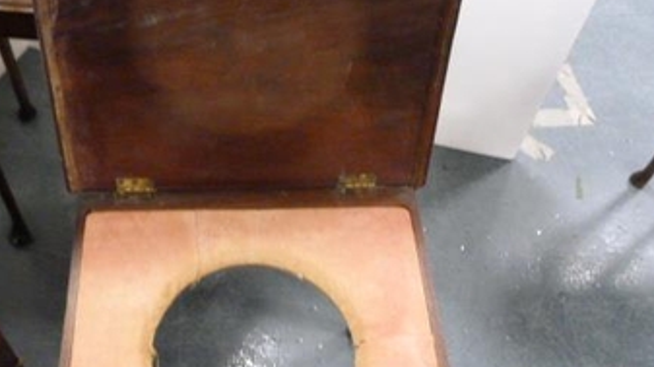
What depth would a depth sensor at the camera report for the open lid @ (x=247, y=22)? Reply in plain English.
The scene depth at the open lid @ (x=247, y=22) is 97.9 centimetres.
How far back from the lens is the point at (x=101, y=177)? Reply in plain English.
The scene depth at the point at (x=101, y=177) is 112.3 centimetres.
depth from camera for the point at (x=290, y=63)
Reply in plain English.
From where the picture was taken, the point at (x=290, y=63) is about 101.5 centimetres away.
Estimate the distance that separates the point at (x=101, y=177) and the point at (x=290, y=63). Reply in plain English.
The real-world distance between the point at (x=101, y=177) and the point at (x=290, y=63) is approximately 27.5 centimetres.
